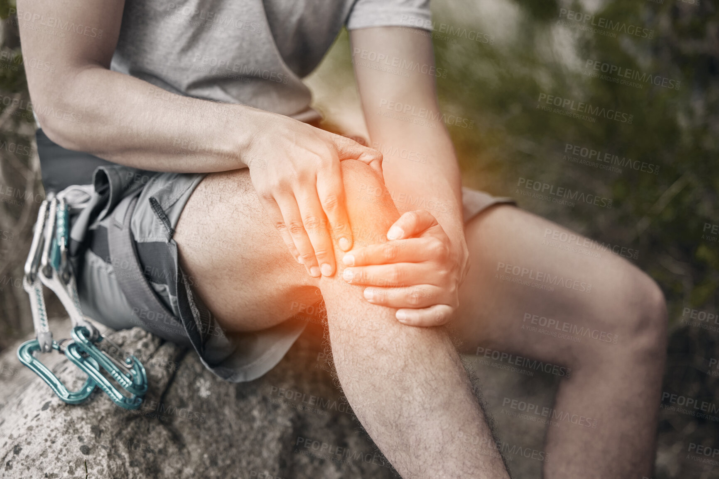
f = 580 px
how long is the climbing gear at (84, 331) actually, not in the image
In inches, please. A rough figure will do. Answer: 9
